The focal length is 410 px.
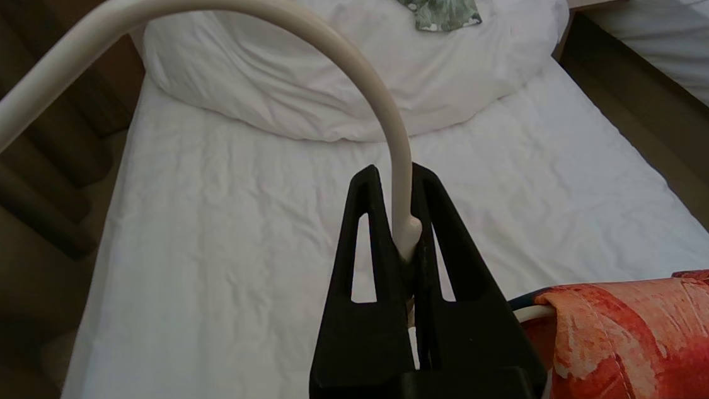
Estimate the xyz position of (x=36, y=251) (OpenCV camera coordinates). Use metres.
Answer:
(-0.966, 0.157, 1.227)

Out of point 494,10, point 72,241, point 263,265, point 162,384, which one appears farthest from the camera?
point 72,241

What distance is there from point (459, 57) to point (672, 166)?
4.069ft

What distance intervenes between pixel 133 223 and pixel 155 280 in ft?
0.556

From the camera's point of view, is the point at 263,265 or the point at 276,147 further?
the point at 276,147

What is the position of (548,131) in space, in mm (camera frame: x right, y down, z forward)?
(452, -159, 942)

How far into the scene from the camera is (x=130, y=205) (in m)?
0.913

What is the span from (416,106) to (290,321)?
0.541m

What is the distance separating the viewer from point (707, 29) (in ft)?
4.114

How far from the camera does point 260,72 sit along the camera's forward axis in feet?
3.144

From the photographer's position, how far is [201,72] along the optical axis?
1020 mm

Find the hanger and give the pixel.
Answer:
(345, 47)

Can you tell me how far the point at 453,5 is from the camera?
2.856ft

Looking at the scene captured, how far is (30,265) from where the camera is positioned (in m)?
1.197

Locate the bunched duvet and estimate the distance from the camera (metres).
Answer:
(307, 91), 0.926 metres

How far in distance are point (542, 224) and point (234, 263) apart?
0.605m

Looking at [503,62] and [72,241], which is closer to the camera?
[503,62]

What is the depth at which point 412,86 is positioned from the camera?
2.977 ft

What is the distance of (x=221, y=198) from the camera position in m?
0.908
